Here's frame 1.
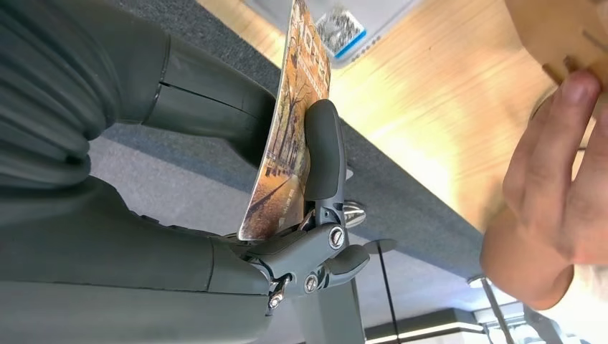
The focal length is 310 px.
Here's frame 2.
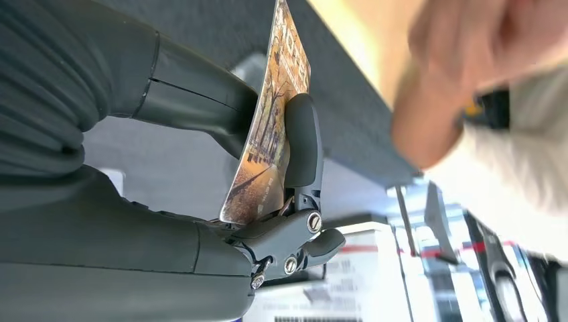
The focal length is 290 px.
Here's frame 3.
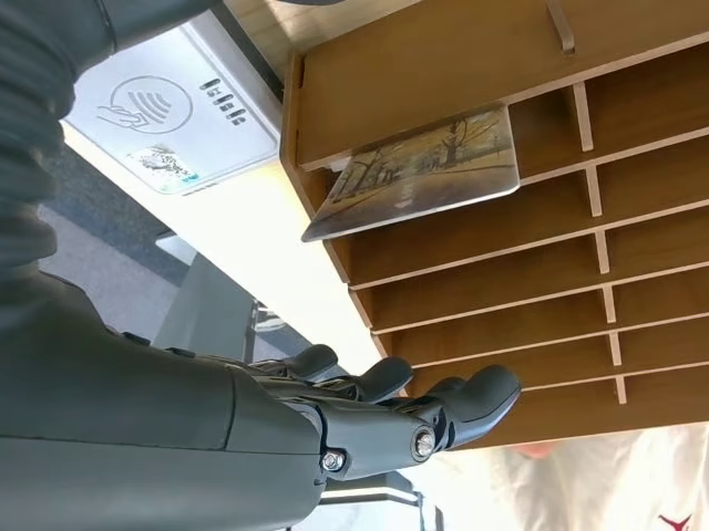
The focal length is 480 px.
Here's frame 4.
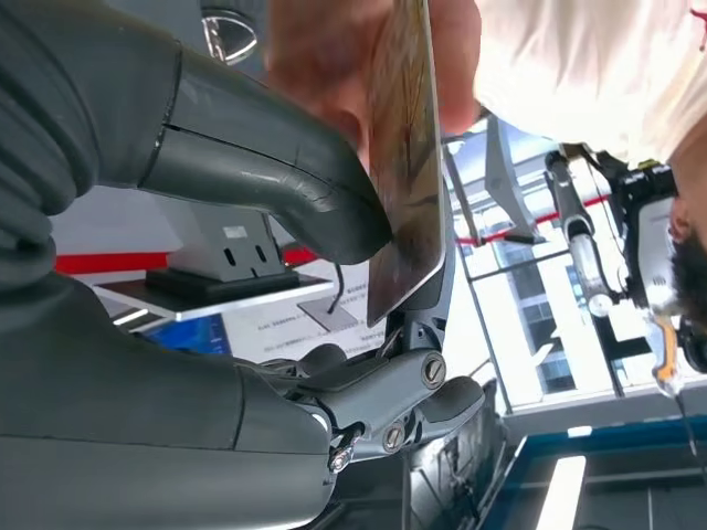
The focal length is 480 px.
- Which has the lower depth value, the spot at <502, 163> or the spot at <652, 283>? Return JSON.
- {"answer": "spot at <652, 283>"}
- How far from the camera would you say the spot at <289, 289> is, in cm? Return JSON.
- {"answer_cm": 120.3}
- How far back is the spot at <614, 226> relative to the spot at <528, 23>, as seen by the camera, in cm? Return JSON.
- {"answer_cm": 116.7}
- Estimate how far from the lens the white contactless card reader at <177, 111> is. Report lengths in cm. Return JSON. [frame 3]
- {"answer_cm": 21.0}
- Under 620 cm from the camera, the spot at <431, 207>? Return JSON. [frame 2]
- {"answer": true}
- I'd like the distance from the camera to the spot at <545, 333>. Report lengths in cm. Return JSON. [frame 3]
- {"answer_cm": 20.7}
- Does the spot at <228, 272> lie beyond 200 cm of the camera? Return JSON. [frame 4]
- {"answer": false}
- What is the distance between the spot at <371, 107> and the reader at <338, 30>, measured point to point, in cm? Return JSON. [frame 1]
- {"answer_cm": 9.0}
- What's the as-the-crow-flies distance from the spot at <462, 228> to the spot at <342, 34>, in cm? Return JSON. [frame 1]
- {"answer_cm": 256.8}
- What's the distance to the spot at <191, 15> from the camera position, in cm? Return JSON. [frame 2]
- {"answer_cm": 114.2}
